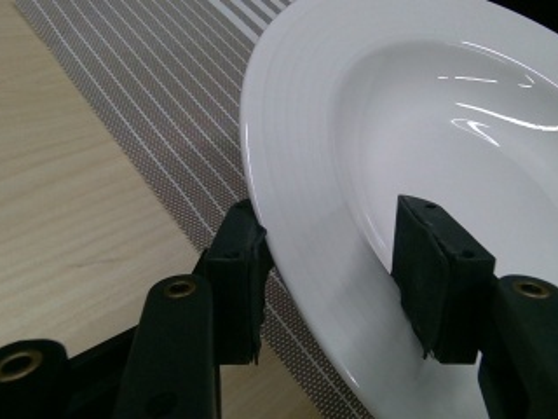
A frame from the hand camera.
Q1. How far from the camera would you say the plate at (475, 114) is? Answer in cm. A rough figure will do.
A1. 18 cm

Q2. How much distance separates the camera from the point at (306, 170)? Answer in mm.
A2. 99 mm

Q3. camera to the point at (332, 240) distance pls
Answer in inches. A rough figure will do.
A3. 4 in

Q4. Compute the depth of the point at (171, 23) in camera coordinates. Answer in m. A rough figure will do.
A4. 0.32 m

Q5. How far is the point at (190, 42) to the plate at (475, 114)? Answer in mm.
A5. 231 mm

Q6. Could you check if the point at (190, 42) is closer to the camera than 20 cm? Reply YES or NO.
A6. NO

